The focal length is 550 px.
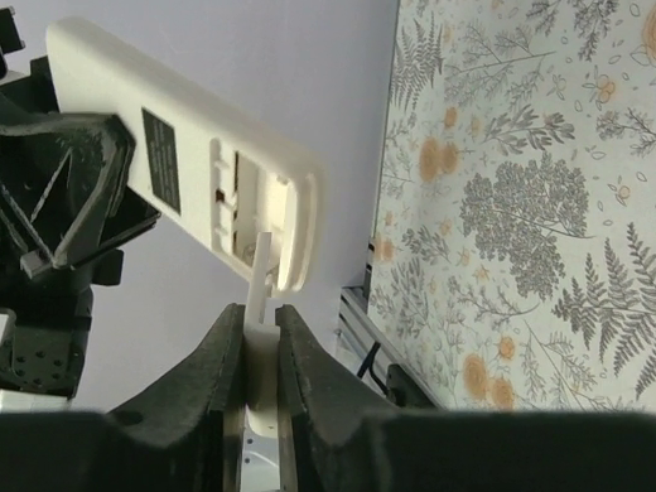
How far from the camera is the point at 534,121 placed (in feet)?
1.376

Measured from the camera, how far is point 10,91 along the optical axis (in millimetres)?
257

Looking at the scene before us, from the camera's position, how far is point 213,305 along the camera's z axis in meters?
0.791

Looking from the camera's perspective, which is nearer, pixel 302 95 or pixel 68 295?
pixel 68 295

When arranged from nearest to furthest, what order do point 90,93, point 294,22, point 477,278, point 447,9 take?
1. point 90,93
2. point 477,278
3. point 447,9
4. point 294,22

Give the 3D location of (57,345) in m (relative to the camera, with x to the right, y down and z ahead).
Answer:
(-0.177, 0.065, 0.338)

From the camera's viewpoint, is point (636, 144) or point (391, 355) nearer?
point (636, 144)

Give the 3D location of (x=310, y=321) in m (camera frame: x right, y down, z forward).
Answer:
(-0.029, 0.117, 0.852)

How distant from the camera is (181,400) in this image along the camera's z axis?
0.079 m

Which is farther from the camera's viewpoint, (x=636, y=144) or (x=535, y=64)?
(x=535, y=64)

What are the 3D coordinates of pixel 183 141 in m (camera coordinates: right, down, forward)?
(-0.045, -0.033, 0.167)

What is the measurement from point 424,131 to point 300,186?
1.511 feet

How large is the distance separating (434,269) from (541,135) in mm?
189

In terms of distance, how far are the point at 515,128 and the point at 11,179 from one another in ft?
1.180

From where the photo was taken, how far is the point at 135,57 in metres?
0.180

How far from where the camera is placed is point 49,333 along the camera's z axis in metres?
0.332

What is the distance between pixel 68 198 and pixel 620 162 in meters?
0.312

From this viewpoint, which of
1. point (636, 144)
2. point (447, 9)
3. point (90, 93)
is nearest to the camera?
point (90, 93)

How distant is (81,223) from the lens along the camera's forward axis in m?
0.212

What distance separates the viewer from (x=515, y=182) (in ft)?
1.447

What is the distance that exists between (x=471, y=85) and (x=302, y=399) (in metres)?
0.467

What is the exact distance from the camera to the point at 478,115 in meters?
0.488

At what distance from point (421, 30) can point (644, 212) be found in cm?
34.3
